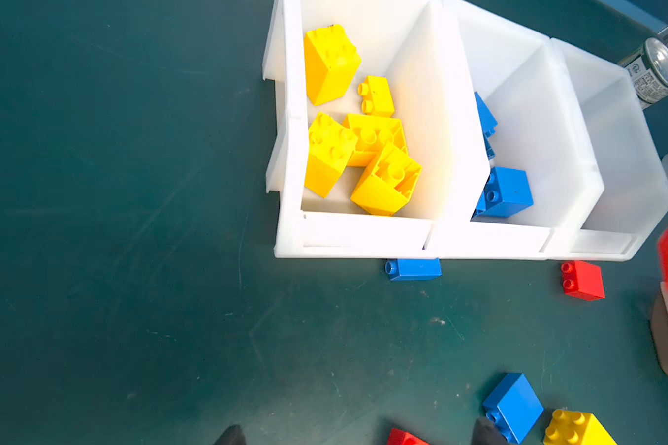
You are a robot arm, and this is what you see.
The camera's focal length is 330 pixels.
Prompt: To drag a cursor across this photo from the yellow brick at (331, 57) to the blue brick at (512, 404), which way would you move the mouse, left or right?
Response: Right.

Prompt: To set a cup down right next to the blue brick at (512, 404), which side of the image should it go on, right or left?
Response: Right.

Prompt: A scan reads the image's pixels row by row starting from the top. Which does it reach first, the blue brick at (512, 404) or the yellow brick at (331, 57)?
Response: The yellow brick.

